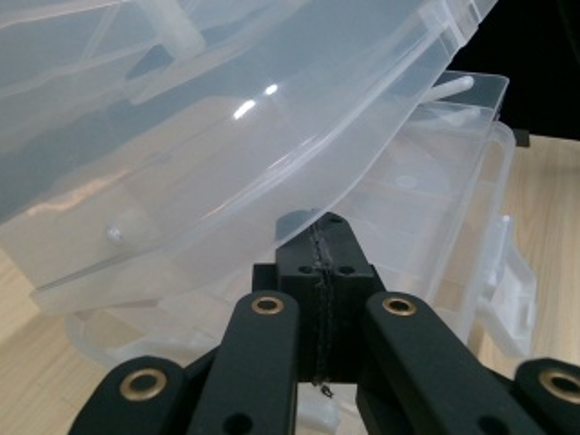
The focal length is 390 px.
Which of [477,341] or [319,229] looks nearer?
[319,229]

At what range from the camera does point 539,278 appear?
0.331 meters

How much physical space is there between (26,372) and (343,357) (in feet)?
0.999

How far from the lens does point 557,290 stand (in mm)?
320

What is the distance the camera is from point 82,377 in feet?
0.914

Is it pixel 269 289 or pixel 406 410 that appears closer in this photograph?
pixel 406 410

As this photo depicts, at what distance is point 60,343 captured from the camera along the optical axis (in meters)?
0.303

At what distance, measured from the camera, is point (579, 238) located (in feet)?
1.200

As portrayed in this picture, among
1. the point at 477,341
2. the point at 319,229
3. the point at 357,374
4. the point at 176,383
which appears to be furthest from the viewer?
the point at 477,341

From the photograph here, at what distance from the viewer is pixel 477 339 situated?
290 millimetres

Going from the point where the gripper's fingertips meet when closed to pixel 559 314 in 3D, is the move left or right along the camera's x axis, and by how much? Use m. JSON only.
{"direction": "right", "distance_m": 0.197}

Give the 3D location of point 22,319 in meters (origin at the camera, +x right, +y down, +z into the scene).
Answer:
(-0.230, 0.088, 0.324)

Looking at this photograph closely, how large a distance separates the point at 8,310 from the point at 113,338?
0.116 metres

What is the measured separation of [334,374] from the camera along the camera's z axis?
0.082 meters

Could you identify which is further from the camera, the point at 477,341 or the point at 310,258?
the point at 477,341

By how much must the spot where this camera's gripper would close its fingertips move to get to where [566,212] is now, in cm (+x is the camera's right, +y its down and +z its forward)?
(26.6, -1.1, 28.3)

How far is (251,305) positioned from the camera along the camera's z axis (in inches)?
2.80

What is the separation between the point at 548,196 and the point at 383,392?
433 millimetres

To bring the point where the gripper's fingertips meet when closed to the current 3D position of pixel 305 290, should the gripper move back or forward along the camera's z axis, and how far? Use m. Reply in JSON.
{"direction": "back", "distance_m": 0.032}

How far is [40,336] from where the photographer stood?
12.18 inches

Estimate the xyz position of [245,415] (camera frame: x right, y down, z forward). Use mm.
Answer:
(-6, 25, 48)

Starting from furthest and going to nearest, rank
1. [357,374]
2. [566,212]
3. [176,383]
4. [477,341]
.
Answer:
[566,212], [477,341], [357,374], [176,383]

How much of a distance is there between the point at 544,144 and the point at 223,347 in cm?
56.2

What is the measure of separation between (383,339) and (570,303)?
0.320 metres

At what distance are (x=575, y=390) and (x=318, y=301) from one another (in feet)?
0.140

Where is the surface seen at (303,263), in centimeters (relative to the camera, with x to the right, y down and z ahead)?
(0.3, 1.0, 8.6)

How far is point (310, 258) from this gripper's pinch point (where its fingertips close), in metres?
0.024
